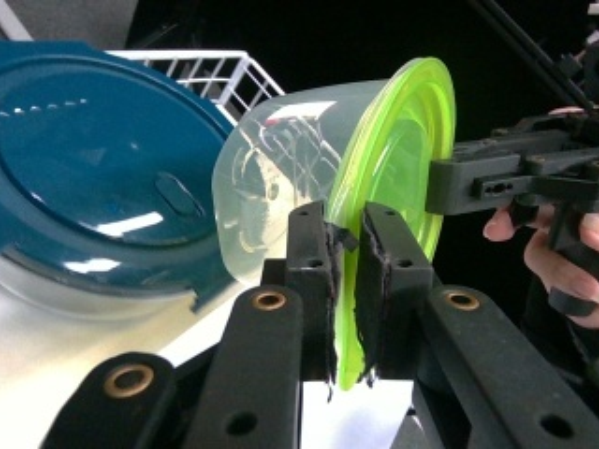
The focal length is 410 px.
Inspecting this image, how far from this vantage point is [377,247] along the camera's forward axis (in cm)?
8.7

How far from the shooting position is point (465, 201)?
17.4 cm

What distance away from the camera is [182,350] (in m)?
0.417

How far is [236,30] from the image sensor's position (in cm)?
134.9

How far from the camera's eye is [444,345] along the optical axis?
0.064m

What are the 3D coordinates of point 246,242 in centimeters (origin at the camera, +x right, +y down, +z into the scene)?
(-2.3, 0.8, 17.4)

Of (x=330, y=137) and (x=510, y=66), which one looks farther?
(x=510, y=66)

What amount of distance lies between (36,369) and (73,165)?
0.819ft

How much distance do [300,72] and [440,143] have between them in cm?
118.0

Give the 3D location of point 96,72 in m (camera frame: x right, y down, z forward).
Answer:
(-0.108, -0.082, 0.217)

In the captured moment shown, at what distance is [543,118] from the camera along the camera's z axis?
219mm

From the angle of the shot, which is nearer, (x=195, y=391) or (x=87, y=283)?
(x=195, y=391)

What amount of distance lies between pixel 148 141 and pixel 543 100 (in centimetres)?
100.9

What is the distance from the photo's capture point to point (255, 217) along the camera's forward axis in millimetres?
173

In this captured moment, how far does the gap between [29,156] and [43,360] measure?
25.4 centimetres

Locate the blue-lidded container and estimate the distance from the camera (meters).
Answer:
[77,169], 0.175 meters

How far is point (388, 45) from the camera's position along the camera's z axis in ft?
3.597
